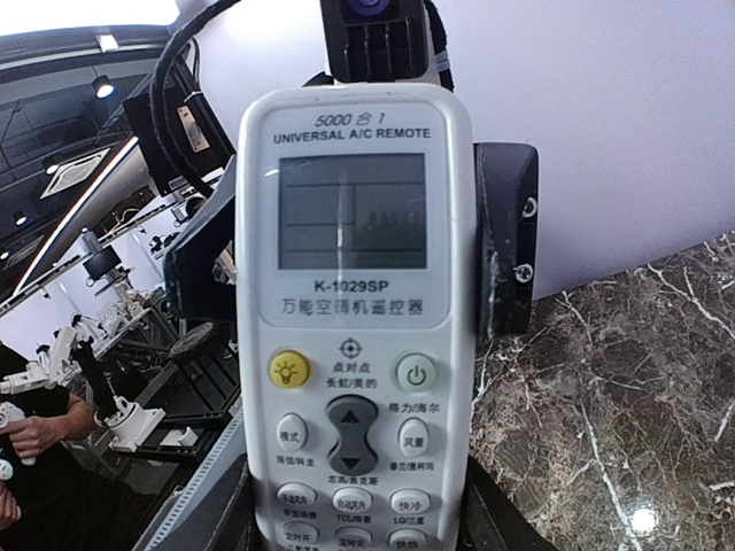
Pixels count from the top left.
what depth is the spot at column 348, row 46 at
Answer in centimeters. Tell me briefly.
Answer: Around 12.8 cm.
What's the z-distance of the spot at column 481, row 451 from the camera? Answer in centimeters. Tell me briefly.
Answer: Close to 43.1 cm.
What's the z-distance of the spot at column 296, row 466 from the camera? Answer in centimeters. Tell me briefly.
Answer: Maybe 7.7 cm.
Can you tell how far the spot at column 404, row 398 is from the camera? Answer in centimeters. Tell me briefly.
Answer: 7.4 cm.
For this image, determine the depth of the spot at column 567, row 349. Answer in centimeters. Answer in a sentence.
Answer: The spot at column 567, row 349 sits about 50.0 cm away.
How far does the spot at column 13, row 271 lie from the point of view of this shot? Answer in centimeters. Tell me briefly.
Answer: 310.3 cm, roughly.
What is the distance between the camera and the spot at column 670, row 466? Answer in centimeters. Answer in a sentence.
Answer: It's roughly 27.0 cm from the lens.
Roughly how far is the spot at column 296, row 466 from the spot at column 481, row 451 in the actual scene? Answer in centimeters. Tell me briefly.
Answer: About 42.7 cm apart.
